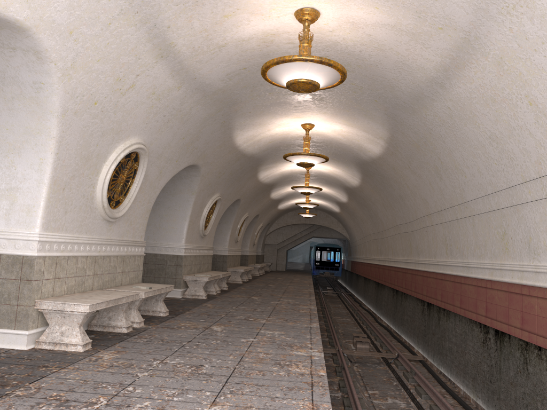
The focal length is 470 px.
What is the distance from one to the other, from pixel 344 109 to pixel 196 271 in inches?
234

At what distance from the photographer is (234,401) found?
3677mm

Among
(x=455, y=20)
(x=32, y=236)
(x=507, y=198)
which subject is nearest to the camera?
(x=455, y=20)

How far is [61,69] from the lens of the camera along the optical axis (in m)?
4.48

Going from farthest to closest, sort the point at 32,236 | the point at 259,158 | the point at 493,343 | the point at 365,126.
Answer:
the point at 259,158
the point at 365,126
the point at 493,343
the point at 32,236

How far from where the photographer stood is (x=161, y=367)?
4568mm

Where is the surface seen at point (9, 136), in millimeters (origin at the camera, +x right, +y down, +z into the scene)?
(-2780, -718, 4996)

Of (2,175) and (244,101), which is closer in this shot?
(2,175)

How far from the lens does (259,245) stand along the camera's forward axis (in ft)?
94.9

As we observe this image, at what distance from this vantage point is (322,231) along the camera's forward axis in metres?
31.7

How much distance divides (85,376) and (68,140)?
2.52m

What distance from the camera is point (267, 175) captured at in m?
15.5

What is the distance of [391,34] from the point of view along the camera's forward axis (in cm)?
566

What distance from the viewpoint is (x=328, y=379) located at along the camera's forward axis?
848cm

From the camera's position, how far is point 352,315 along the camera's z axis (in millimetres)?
18763

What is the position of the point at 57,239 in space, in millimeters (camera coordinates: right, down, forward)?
(-2472, 394, 5419)

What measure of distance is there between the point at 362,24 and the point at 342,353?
6.58m

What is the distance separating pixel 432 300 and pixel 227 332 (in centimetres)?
532

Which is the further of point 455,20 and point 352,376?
point 352,376

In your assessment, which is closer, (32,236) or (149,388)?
(149,388)

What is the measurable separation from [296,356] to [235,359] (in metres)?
0.75

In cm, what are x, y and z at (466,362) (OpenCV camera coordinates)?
(331, 270, 812)

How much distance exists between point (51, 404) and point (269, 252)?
91.1 ft
